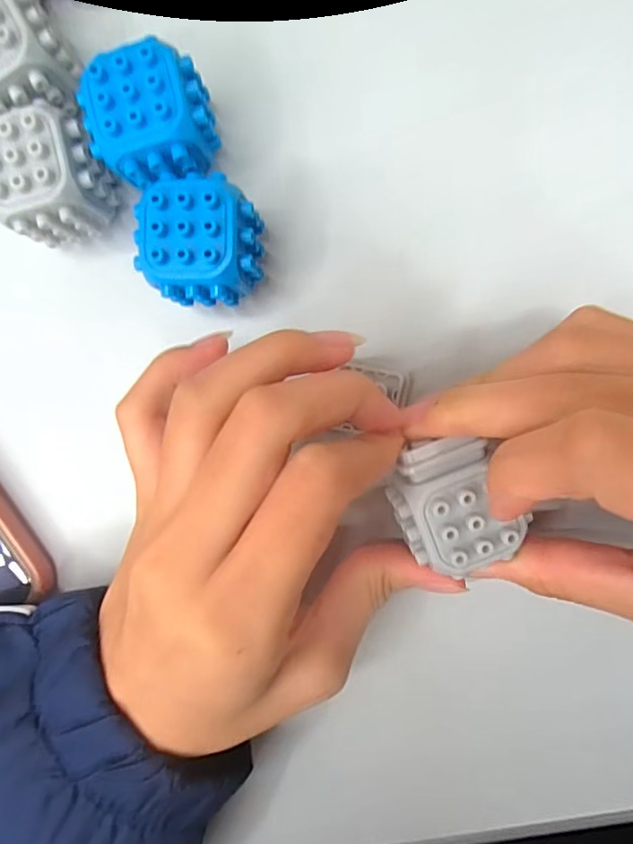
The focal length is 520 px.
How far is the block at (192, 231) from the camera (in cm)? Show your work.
Edge pixels: (212, 172), (212, 306)
Real size ≈ 4.4 cm
Apparent size = 306 - 172 = 134 px
Depth = focal length * real size / apparent size = 520 * 4.4 / 134 = 17.1 cm
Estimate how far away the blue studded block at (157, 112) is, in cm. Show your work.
Edge pixels: (144, 37), (182, 177)
Real size ≈ 4.7 cm
Apparent size = sqrt((182 - 144)^2 + (177 - 37)^2) = 145 px
Depth = focal length * real size / apparent size = 520 * 4.7 / 145 = 16.9 cm
